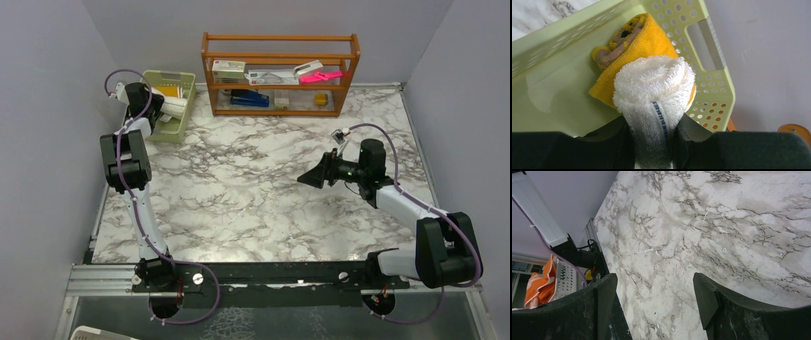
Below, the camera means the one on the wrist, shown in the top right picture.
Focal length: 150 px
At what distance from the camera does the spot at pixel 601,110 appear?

About 17.1 centimetres

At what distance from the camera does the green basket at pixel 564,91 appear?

About 14.6 centimetres

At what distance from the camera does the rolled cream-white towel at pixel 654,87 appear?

About 9.2 centimetres

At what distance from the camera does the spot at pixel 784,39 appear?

About 19.3 centimetres

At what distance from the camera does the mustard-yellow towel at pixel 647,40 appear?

About 14.4 centimetres

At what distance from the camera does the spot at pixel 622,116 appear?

About 10.2 centimetres

